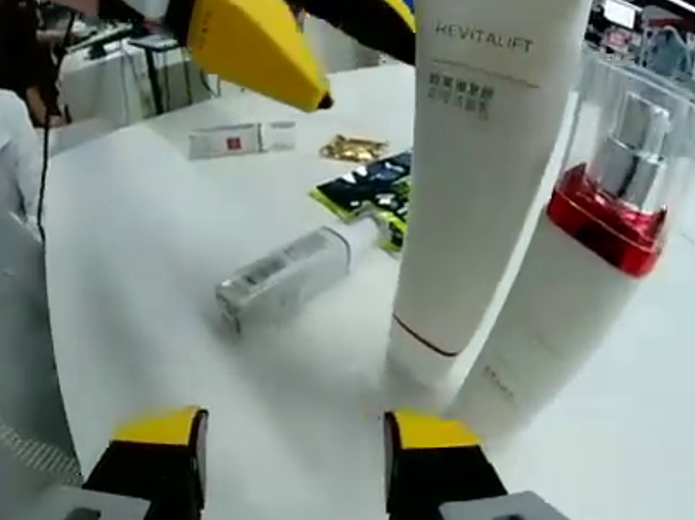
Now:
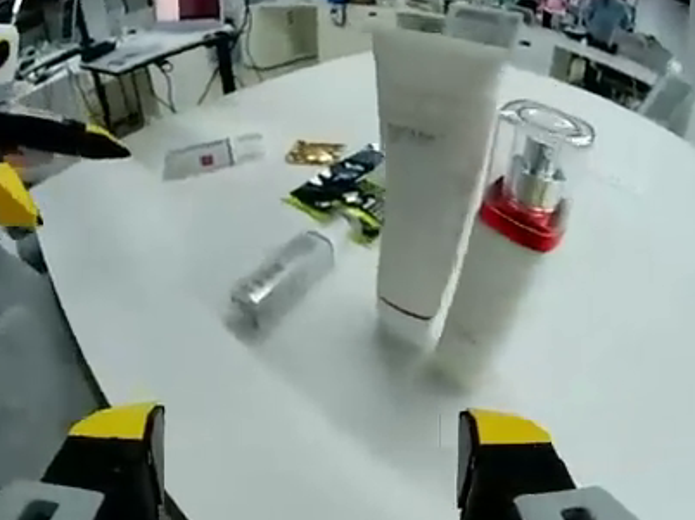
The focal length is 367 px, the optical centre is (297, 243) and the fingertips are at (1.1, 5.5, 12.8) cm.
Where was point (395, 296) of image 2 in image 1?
[412, 317]
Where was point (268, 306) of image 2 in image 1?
[257, 309]
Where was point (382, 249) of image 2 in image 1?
[405, 254]
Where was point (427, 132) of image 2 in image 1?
[483, 85]
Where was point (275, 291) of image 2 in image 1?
[269, 292]
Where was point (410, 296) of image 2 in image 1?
[432, 320]
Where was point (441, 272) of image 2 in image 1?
[479, 294]
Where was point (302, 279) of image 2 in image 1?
[304, 282]
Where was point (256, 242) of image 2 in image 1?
[267, 237]
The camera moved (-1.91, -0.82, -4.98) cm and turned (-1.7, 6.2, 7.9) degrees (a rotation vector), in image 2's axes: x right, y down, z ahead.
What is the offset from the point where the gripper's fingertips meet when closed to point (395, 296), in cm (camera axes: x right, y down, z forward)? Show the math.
Match in image 1: (412, 317)
Lens distortion: too large to triangulate
Depth by eye ≈ 21.4 cm
Right of the camera ≈ 5.9 cm
Down from the camera ≈ 3.2 cm
Offset = (right, down, depth) - fingertips = (5.9, 3.2, 21.4) - (1.1, 5.5, 12.8) = (4.8, -2.3, 8.6) cm
If I closed now, would that point be between the fingertips? no
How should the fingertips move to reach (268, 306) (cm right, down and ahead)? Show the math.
Match in image 1: (257, 309)
Lens distortion: small
Without the rotation = (257, 309) rotated by (1.7, -6.2, -7.9) degrees = (226, 307)
Parallax in x = 226 - 268 = -42 px
Pixels from centre = 226 - 297 = -71 px
Depth = (focal length · move right - pixels from centre · move ahead) / parallax = (367 · (-1.91) - (-71) · (-4.98)) / (-42) = (-700.97 - 353.58) / (-42) = -1054.55 / (-42) = 25.1 cm
Right of the camera = (x - centre x) · depth / focal length = (268 - 297) · 25.1 / 367 = -2.0 cm
Down from the camera = (y - centre y) · depth / focal length = (306 - 243) · 25.1 / 367 = 4.3 cm
Offset = (right, down, depth) - fingertips = (-2.0, 4.3, 25.1) - (1.1, 5.5, 12.8) = (-3.1, -1.2, 12.3) cm
If I closed now, would that point be between the fingertips? no
